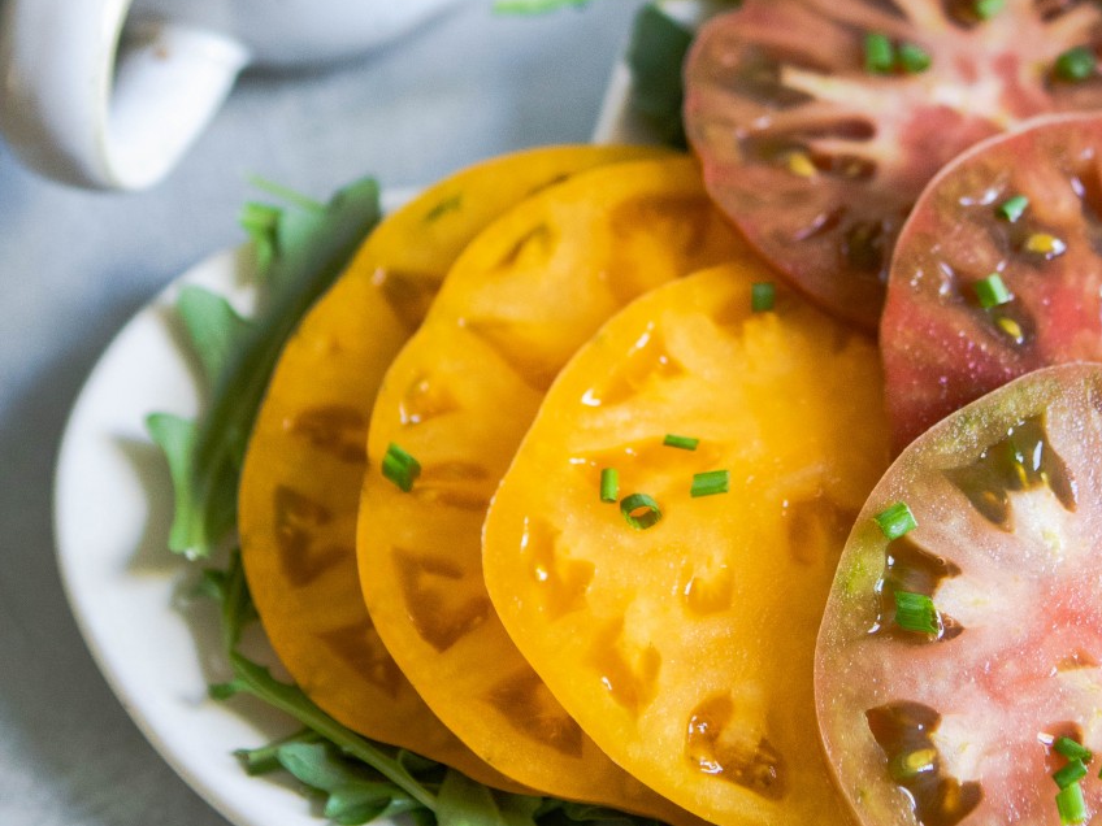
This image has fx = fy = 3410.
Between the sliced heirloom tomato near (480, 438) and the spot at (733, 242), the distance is 2.1 inches.
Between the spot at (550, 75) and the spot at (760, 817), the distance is 6.8 inches.
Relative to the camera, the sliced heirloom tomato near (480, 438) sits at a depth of 20.4 inches.
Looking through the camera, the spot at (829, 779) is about 19.3 inches away.
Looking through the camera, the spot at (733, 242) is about 21.4 inches away.
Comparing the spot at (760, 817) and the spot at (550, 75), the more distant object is the spot at (550, 75).
